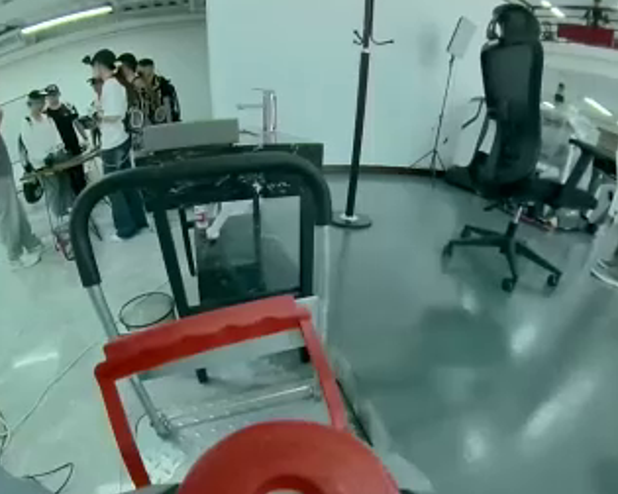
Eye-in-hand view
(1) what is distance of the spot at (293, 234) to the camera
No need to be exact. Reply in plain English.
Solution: 1.5 metres or so.
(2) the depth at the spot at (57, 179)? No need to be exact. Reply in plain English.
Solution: Roughly 2.7 metres.
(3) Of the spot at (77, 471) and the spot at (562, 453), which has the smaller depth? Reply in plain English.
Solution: The spot at (562, 453) is nearer the lens.
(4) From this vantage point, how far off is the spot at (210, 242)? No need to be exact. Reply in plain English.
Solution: Somewhere near 1.4 metres.
